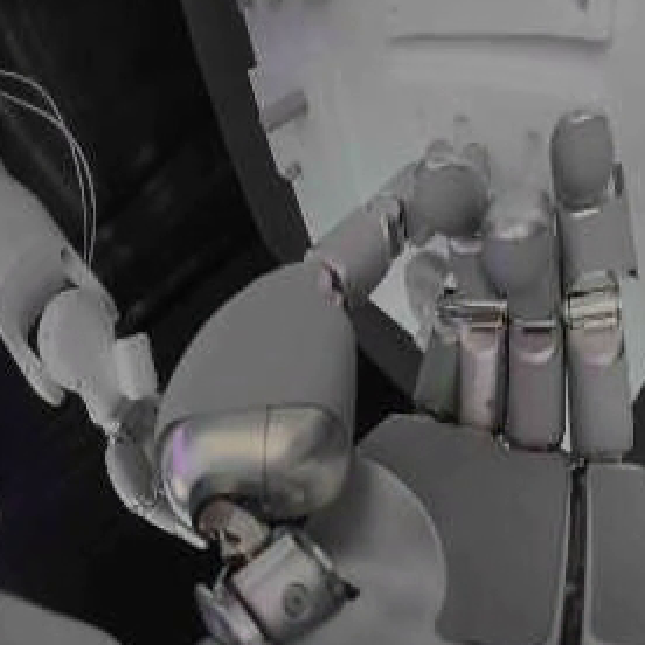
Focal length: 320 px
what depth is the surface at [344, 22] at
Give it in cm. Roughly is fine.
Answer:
about 15 centimeters
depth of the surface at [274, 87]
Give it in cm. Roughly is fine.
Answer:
about 26 centimeters
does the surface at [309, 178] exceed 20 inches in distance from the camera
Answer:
no
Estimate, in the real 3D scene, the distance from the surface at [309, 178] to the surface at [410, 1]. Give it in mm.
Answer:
about 188 millimeters
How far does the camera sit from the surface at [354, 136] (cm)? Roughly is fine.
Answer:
about 20 centimeters
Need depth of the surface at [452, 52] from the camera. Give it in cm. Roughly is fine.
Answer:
about 11 centimeters
